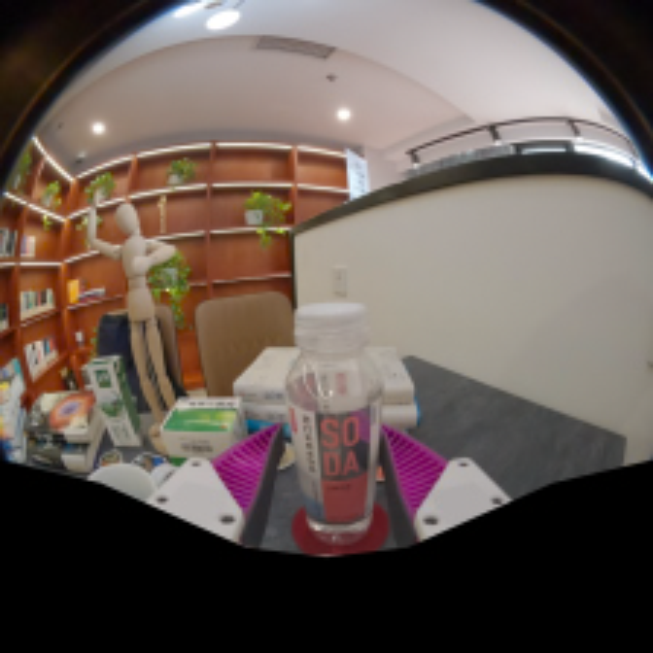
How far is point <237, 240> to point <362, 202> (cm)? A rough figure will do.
roughly 181 cm
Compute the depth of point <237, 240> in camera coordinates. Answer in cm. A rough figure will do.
roughly 216 cm
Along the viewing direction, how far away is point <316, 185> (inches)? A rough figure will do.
roughly 86 in
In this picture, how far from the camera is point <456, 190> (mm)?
roughly 412 mm
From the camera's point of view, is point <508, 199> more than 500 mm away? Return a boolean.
false
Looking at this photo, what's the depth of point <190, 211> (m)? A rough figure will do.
roughly 1.90 m
